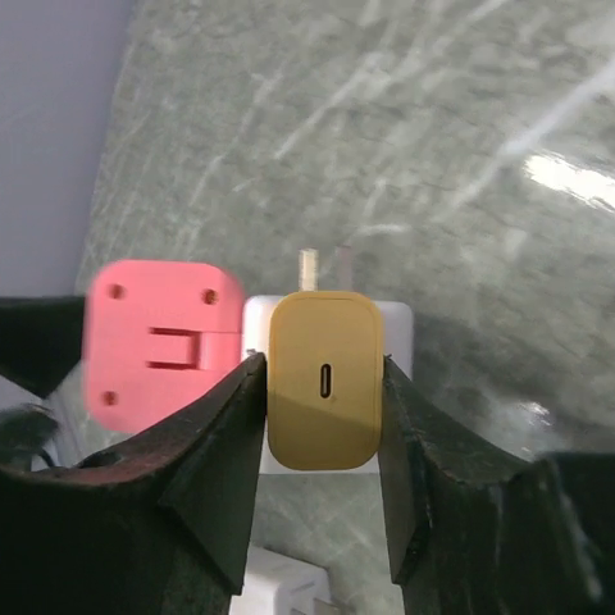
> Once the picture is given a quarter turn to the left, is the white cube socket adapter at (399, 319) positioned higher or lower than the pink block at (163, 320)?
higher
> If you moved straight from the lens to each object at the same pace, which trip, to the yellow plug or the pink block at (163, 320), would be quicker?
the yellow plug
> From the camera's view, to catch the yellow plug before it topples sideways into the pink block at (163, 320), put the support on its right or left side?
left
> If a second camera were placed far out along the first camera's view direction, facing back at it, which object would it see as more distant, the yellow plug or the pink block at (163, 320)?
the yellow plug
